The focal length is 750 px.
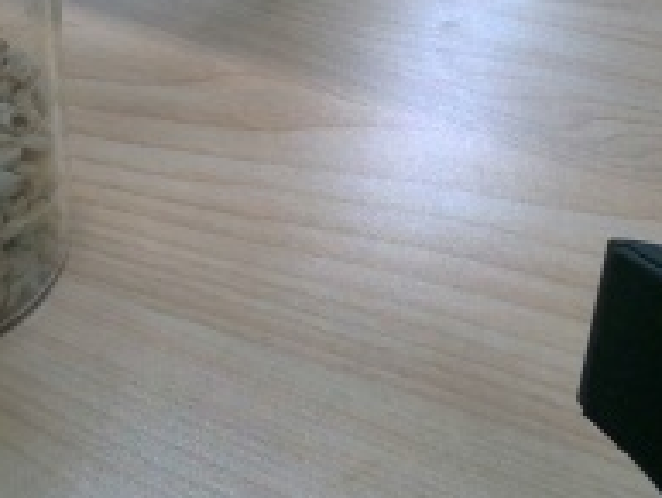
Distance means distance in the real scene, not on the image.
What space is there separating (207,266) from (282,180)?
35mm

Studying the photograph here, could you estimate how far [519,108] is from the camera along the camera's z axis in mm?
227

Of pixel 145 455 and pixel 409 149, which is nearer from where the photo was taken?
pixel 145 455

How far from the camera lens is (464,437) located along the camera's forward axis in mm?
152

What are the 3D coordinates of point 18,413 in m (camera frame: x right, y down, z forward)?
(-0.059, 0.032, 0.134)

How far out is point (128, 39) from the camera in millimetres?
228

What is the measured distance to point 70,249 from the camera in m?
0.16

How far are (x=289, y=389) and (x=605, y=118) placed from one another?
0.13 metres

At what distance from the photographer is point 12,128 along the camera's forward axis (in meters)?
0.11

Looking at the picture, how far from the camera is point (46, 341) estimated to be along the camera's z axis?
0.15m

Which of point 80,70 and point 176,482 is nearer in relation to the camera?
point 176,482

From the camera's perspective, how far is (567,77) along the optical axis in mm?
242

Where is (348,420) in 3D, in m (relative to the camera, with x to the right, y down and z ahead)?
(0.003, 0.033, 0.149)

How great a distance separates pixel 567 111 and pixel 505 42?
0.04 metres

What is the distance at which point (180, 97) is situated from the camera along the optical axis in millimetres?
207

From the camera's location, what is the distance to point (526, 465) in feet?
0.50

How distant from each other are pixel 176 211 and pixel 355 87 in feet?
0.24

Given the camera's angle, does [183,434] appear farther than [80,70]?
No

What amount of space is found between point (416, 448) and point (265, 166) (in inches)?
3.17

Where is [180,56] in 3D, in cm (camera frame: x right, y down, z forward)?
(-4.7, -6.0, 22.6)
